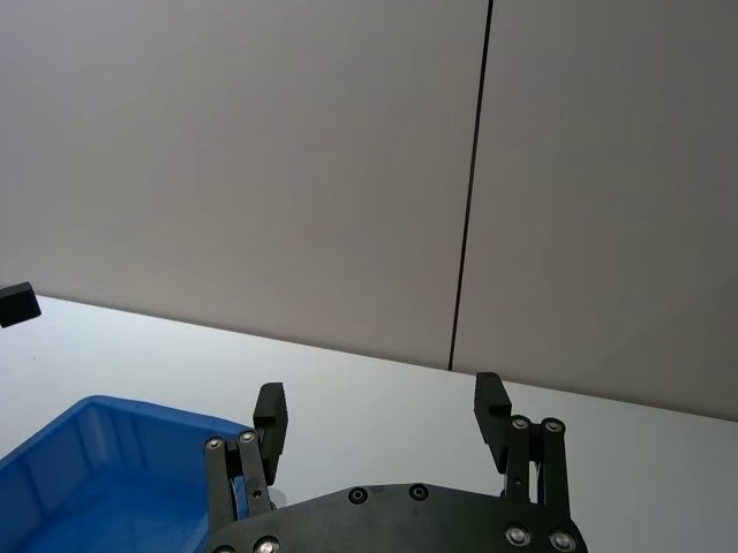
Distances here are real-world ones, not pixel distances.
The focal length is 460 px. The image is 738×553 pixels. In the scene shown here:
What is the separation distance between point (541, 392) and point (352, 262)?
277 millimetres

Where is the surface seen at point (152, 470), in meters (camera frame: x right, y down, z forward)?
(-0.191, 0.174, 0.404)

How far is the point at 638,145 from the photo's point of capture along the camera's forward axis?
428 mm

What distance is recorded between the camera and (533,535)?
0.330ft

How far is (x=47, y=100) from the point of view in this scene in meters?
0.601

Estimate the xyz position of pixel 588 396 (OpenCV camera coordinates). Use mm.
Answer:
(263, 142, 533)

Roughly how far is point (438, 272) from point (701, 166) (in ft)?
0.901

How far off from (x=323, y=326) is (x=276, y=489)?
247 millimetres

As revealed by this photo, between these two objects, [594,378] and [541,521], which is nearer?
[541,521]

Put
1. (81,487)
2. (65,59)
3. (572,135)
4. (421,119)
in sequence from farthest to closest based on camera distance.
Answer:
(65,59)
(421,119)
(572,135)
(81,487)

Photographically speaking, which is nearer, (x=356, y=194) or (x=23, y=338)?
(x=356, y=194)

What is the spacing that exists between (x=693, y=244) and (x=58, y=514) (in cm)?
62.3

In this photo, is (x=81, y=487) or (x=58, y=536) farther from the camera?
(x=81, y=487)

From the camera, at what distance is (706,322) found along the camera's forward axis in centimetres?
47.1

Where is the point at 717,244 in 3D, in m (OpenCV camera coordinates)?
(0.344, -0.032, 0.440)

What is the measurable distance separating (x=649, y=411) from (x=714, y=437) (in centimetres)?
6.0

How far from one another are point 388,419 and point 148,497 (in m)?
0.239

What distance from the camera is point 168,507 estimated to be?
0.377m

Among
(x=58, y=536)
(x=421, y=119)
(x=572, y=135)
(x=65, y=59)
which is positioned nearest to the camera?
(x=58, y=536)

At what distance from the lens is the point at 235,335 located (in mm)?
637

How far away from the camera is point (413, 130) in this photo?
0.486 meters

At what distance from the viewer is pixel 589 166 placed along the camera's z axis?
1.469 feet

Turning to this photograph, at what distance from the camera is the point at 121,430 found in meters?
0.396
